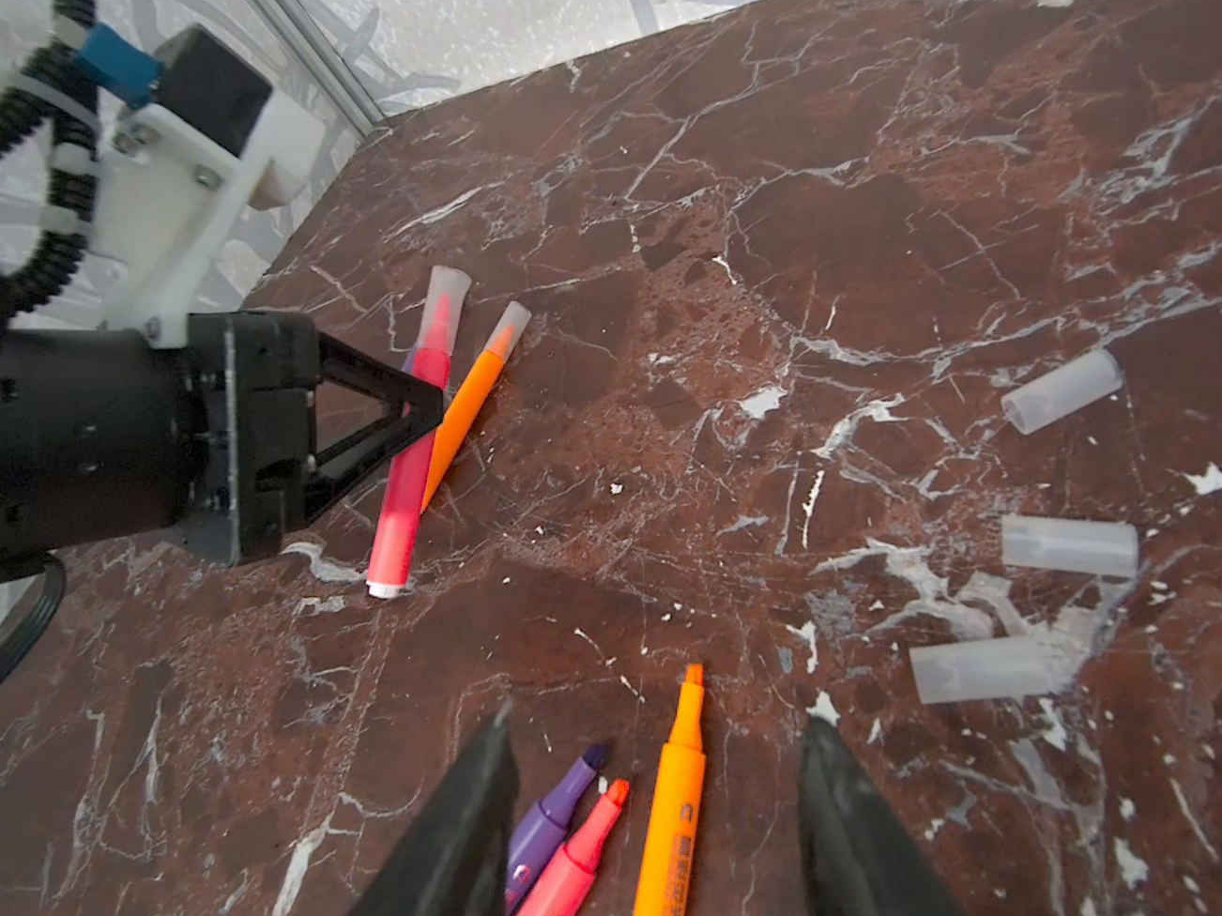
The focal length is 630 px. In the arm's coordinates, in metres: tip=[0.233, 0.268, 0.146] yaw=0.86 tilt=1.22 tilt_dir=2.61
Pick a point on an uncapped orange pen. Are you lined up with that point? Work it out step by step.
Uncapped orange pen: pixel (675, 818)
Spot straight below the gripper: (849, 859)
Gap right in the picture ≈ -0.050 m
Gap up in the picture ≈ 0.010 m
Picture right, in the arm's axes = (cos(yaw), sin(yaw)) = (cos(0.86), sin(0.86)) = (0.652, 0.758)
Picture up, in the arm's axes = (-sin(yaw), cos(yaw)) = (-0.758, 0.652)
Move = gap right × picture right + gap up × picture up = -0.050 × (0.652, 0.758) + 0.010 × (-0.758, 0.652) = (-0.040, -0.031) m
New position = tip + move = (0.233, 0.268) + (-0.040, -0.031) = (0.193, 0.237) m
Length of the move = √((-0.040)² + (-0.031)²) = 0.051 m
Lined up (within 0.02 m)? 0.051 ≥ 0.02, so no
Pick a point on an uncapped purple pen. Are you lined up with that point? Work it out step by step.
Uncapped purple pen: pixel (554, 810)
Spot straight below the gripper: (849, 859)
Gap right in the picture ≈ -0.095 m
Gap up in the picture ≈ 0.014 m
Picture right, in the arm's axes = (cos(yaw), sin(yaw)) = (cos(0.86), sin(0.86)) = (0.652, 0.758)
Picture up, in the arm's axes = (-sin(yaw), cos(yaw)) = (-0.758, 0.652)
Move = gap right × picture right + gap up × picture up = -0.095 × (0.652, 0.758) + 0.014 × (-0.758, 0.652) = (-0.073, -0.063) m
New position = tip + move = (0.233, 0.268) + (-0.073, -0.063) = (0.160, 0.205) m
Length of the move = √((-0.073)² + (-0.063)²) = 0.096 m
Lined up (within 0.02 m)? 0.096 ≥ 0.02, so no
